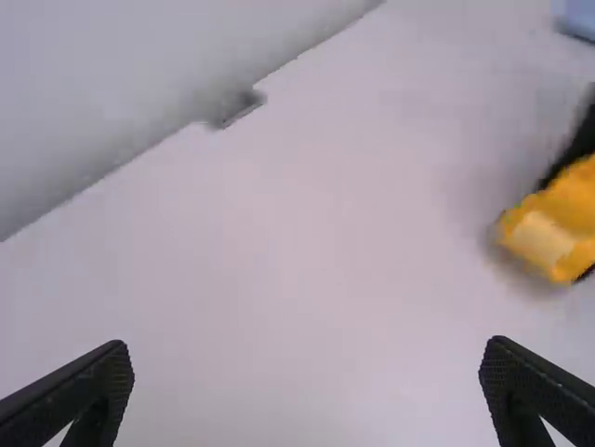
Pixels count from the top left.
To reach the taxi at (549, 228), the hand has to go right.
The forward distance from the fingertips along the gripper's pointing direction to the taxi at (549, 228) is 129 millimetres.
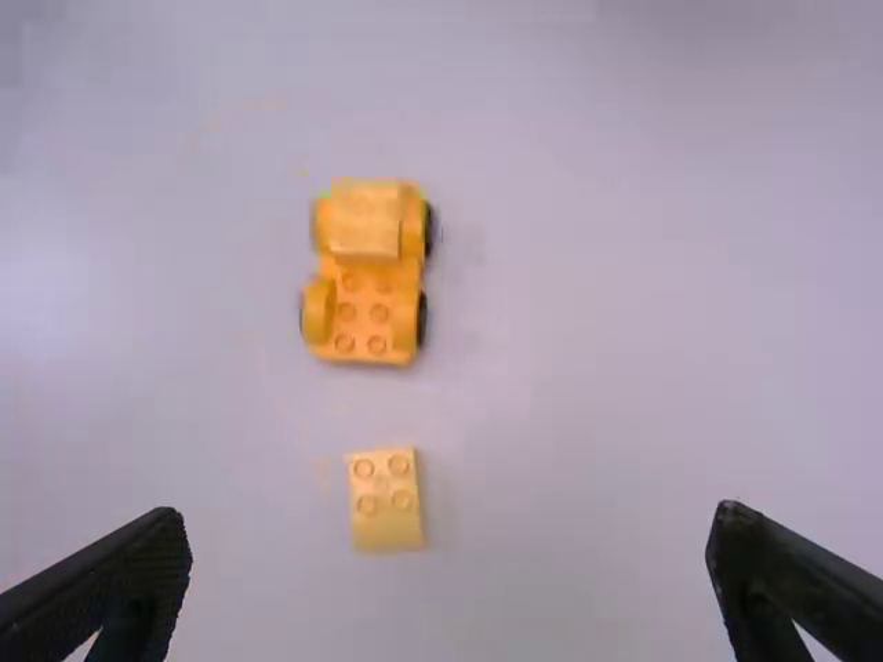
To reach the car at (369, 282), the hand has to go left.
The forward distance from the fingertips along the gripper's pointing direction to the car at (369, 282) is 187 millimetres.
